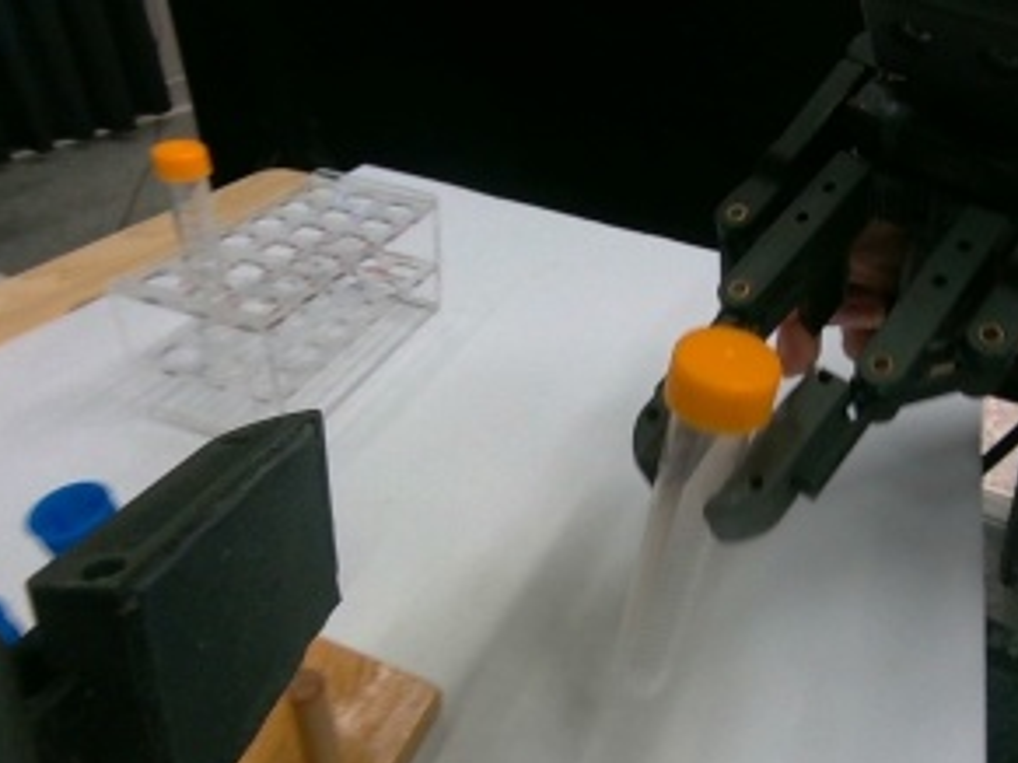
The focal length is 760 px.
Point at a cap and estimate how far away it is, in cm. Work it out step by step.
Position in the image: (725, 376)
Edge pixels: (673, 367), (774, 392)
Size in pixels = sqrt((774 - 673)**2 + (392 - 367)**2) = 104 px
Real size ~ 1.9 cm
Depth = focal length * real size / size in pixels = 760 * 1.9 / 104 = 13.9 cm
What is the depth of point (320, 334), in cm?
37.9
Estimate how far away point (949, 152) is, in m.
0.17
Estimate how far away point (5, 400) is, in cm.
36.7
